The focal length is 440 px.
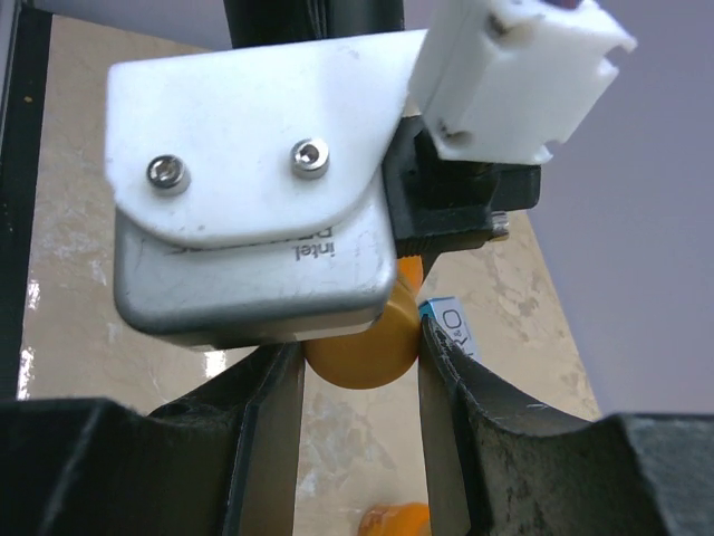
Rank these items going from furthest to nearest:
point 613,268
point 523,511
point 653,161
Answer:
point 613,268 → point 653,161 → point 523,511

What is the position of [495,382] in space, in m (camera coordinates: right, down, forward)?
(0.027, 0.022, 0.091)

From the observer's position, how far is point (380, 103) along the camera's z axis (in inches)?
2.54

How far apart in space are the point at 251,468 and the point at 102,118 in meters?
0.550

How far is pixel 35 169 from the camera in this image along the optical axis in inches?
17.28

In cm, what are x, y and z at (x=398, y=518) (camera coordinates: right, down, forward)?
(2.9, 21.6, 38.7)

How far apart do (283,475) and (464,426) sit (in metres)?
0.045

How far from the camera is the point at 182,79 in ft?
0.215

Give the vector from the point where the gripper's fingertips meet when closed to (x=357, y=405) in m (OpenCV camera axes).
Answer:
(-0.008, 0.127, 0.337)

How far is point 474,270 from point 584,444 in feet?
2.073

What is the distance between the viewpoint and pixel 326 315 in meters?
0.064

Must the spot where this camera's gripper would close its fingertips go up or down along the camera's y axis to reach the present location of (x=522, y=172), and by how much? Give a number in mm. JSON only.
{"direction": "up", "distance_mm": 46}

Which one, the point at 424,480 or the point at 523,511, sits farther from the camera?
the point at 424,480

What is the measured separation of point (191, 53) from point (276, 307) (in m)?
0.653

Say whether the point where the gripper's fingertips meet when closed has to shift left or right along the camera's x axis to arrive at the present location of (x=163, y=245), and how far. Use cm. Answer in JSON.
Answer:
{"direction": "left", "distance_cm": 2.7}

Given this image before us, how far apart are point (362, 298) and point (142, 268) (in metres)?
0.031

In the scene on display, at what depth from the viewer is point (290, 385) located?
104 mm

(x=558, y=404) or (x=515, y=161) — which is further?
(x=558, y=404)

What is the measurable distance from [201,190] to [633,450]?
57 mm

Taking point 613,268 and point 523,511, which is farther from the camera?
point 613,268

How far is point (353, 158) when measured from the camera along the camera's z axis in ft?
0.205

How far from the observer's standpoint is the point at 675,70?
57.5cm

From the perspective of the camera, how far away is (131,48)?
55.0 centimetres

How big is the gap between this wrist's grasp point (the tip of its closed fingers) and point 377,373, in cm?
1.6

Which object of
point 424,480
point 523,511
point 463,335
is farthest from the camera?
point 463,335

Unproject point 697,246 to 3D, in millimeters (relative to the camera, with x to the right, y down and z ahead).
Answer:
(422, -36, 552)

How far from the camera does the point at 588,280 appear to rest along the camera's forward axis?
0.677 m
